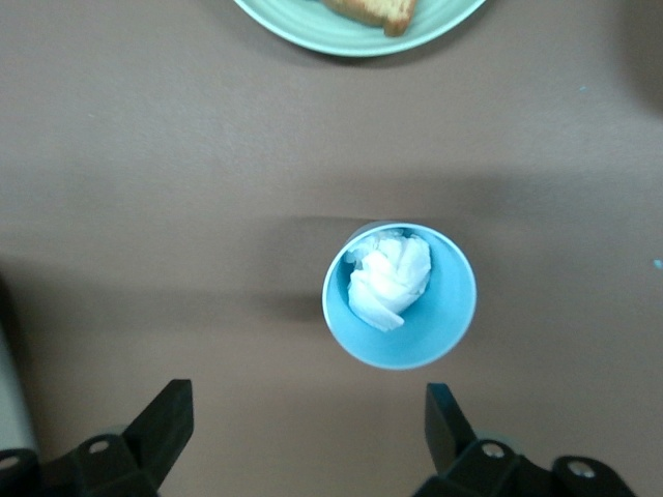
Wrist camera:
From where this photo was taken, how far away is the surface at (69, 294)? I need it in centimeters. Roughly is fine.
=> Close to 29 cm.
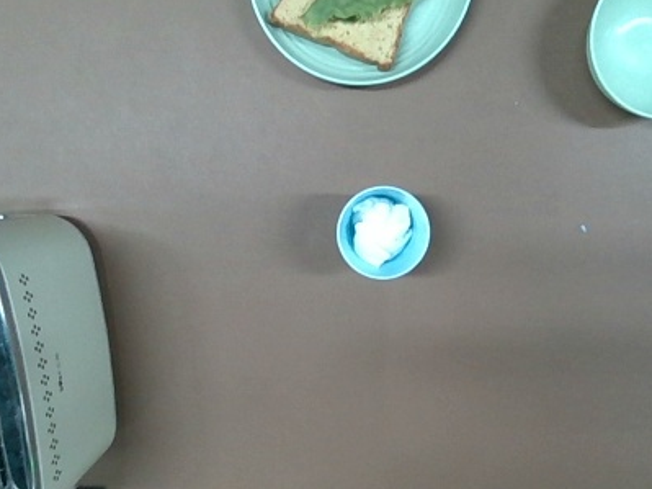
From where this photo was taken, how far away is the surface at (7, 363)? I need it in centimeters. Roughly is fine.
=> Close to 46 cm.
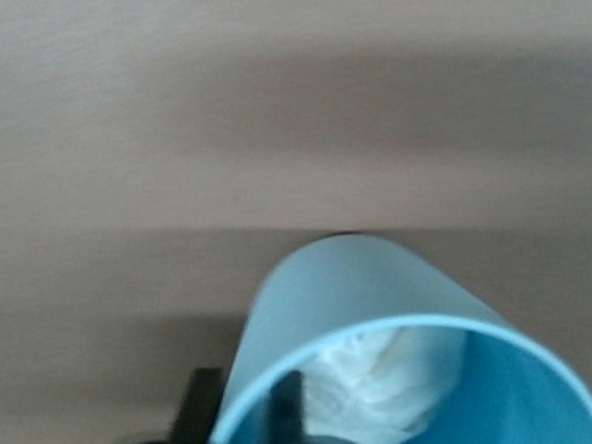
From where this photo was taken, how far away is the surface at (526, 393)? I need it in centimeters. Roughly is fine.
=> Close to 15 cm.
